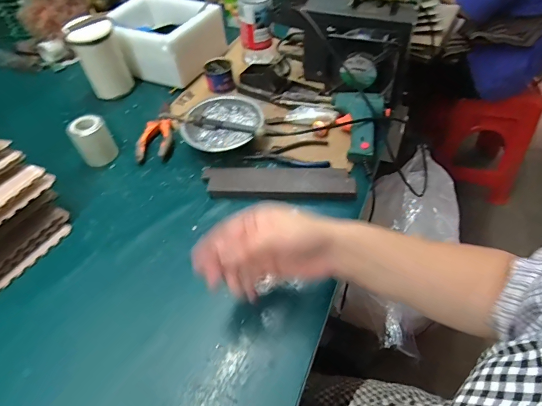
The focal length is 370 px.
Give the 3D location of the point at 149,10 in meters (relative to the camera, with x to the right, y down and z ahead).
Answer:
(-0.247, -0.396, 0.782)

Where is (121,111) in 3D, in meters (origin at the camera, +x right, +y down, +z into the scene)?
(-0.271, -0.168, 0.703)

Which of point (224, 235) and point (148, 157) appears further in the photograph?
point (148, 157)

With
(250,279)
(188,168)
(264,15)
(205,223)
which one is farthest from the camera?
(264,15)

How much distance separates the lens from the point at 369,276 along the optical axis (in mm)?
380

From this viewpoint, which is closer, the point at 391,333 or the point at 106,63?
the point at 391,333

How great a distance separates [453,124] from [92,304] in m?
1.33

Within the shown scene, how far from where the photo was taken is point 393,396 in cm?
45.9

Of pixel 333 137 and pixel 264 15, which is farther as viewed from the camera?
pixel 264 15

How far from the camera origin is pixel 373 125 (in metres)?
0.57

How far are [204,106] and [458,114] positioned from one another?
103.8 cm

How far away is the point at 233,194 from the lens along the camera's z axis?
535mm

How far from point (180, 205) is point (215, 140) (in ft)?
0.43

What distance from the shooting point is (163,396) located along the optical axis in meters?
0.38

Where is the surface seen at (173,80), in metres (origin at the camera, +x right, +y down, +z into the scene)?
(-0.181, -0.229, 0.711)

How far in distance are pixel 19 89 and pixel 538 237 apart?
1848 mm

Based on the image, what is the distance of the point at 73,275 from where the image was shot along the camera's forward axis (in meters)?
0.47

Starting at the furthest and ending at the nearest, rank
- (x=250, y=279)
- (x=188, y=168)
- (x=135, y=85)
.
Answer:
(x=135, y=85), (x=188, y=168), (x=250, y=279)

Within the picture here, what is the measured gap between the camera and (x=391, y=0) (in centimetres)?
57.8

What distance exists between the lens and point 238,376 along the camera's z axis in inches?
14.87

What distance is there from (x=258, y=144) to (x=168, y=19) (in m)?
0.40

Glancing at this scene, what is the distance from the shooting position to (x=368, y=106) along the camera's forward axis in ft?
1.95

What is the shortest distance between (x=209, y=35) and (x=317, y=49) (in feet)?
0.70
